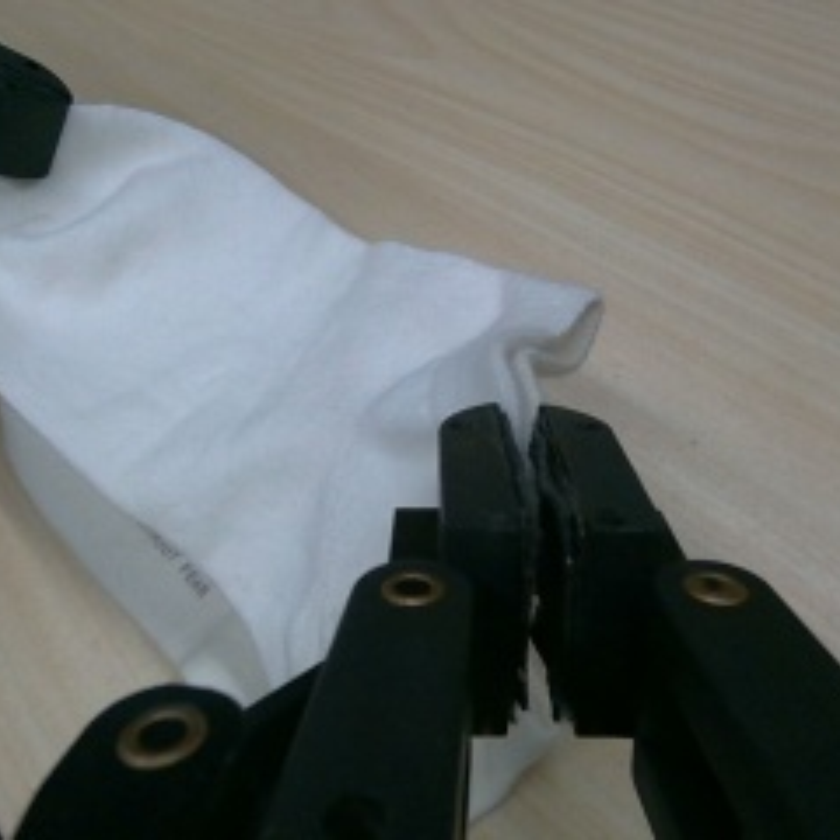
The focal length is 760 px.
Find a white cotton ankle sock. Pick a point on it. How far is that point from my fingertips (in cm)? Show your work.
Where the fingertips would meet: pixel (509, 478), depth ≈ 11.2 cm
White cotton ankle sock: pixel (232, 358), depth ≈ 16.7 cm
Forward = object depth − fingertip depth = 16.7 − 11.2 = 5.5 cm
Right of the fingertips ≈ -5.6 cm
Down from the fingertips ≈ -2.2 cm
Total distance = √(forward² + right² + down²) = √(5.5² + (-5.6)² + (-2.2)²) = 8.2 cm
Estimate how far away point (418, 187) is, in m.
0.238
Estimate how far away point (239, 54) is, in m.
0.291
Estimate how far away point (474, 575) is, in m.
0.078
